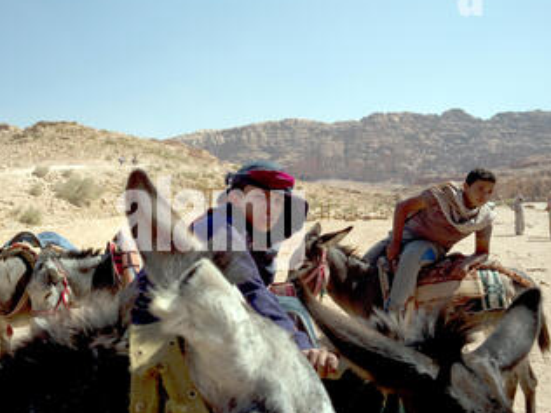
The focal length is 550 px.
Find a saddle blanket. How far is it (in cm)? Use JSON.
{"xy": [466, 288], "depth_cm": 299.8}
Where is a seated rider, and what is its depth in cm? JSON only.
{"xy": [260, 237], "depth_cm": 193.3}
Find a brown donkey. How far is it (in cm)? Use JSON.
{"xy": [367, 300], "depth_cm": 324.4}
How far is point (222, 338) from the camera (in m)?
0.784
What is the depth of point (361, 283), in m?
3.311
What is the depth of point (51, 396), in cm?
90.3
